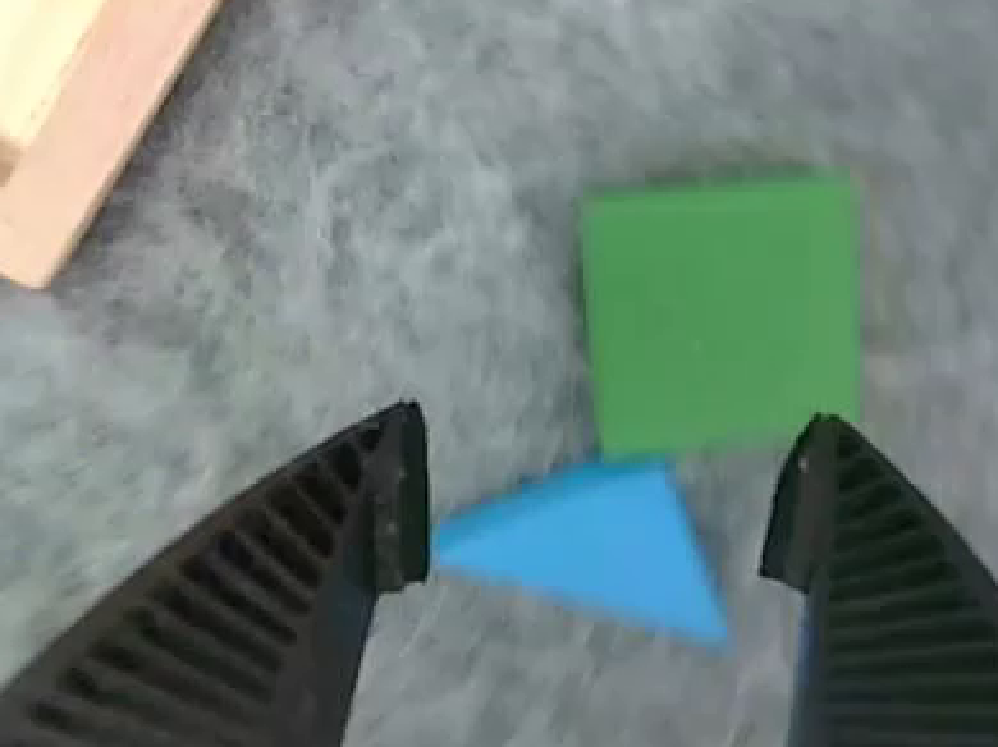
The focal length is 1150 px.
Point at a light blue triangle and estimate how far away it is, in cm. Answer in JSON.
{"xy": [597, 538], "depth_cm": 16.2}
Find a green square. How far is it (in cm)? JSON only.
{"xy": [717, 285], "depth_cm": 15.4}
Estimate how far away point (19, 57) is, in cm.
14.1
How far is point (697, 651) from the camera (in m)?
0.180
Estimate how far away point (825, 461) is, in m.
0.120
